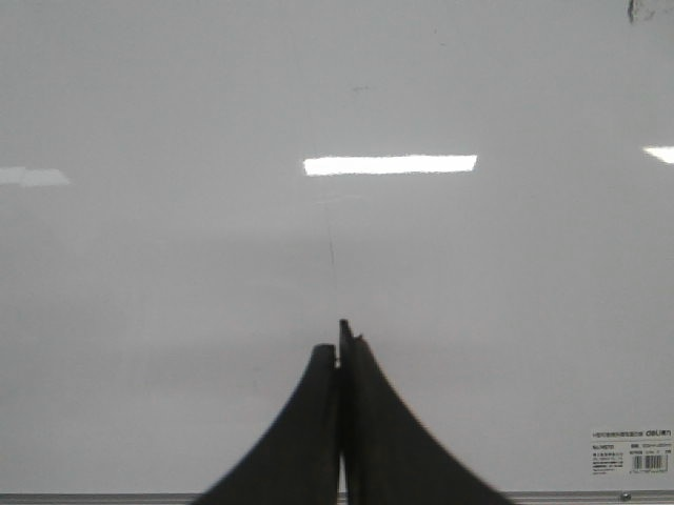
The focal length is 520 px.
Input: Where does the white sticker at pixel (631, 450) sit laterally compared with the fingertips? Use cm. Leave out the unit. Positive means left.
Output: -17.3
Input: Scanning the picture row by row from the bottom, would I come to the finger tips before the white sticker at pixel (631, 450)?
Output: no
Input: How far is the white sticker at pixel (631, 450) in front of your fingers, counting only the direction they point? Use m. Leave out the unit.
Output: 0.150
